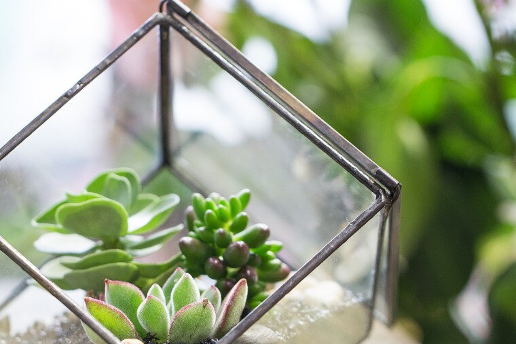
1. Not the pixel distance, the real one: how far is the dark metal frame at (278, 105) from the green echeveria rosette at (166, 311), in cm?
8
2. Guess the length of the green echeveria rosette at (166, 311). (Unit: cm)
5
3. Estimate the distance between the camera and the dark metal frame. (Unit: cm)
43
